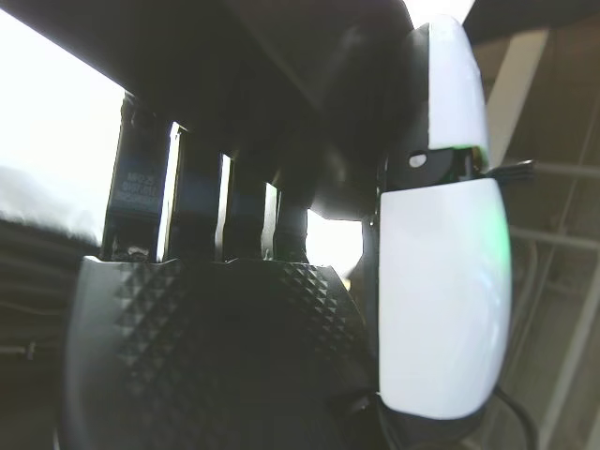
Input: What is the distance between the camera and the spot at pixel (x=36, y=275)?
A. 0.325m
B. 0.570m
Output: A
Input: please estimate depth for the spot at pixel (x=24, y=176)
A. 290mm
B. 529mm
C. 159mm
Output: A
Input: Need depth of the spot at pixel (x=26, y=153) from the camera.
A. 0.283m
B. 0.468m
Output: A
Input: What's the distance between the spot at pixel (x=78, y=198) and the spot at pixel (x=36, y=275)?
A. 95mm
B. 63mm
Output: A
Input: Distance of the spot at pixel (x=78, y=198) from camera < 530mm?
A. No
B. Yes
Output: B
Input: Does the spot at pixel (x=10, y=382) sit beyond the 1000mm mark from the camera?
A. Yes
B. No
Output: B
